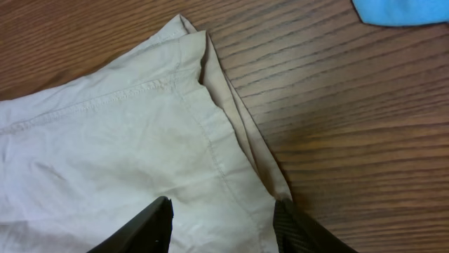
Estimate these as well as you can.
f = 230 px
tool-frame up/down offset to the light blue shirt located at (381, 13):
7.8 cm up
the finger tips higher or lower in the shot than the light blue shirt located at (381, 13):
lower
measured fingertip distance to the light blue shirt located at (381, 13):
18.6 cm
